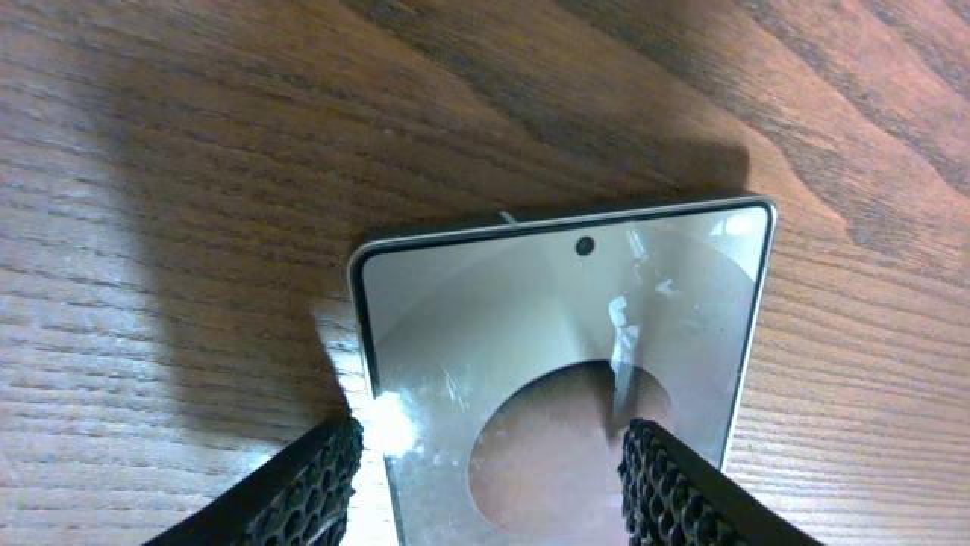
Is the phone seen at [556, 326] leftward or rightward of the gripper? Going by the photo, right.
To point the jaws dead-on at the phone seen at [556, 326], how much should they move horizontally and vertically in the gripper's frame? It's 0.013 m right and 0.024 m up in the gripper's frame.
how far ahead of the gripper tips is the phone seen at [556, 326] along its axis 0.006 m ahead.
